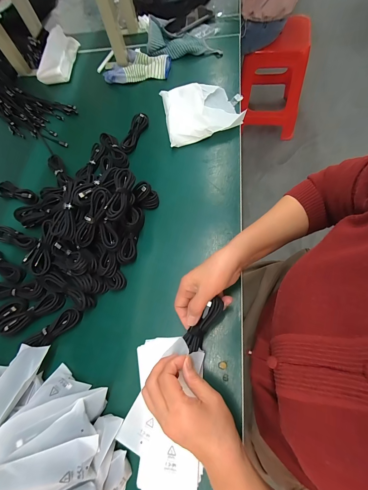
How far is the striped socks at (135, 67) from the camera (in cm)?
63.9
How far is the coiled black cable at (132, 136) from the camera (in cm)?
54.0
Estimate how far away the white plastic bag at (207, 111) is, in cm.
54.5
